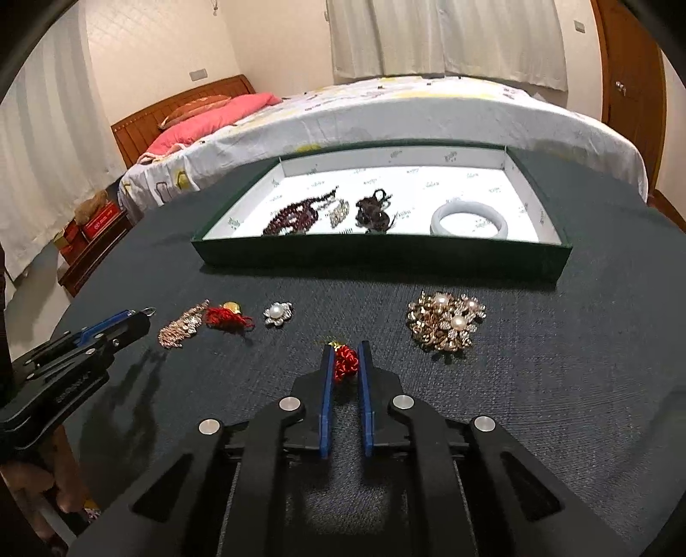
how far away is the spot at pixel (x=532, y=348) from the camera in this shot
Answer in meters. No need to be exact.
Around 0.13 meters.
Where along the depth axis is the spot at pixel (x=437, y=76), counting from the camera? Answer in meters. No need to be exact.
Close to 1.24 meters.
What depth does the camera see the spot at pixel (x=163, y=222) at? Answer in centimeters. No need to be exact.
40 centimeters, roughly.
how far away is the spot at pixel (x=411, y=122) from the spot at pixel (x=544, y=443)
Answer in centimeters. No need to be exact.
About 55 centimeters, straight-line.
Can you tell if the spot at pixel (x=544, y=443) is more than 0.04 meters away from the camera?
yes
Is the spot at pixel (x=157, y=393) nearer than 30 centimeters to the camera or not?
yes
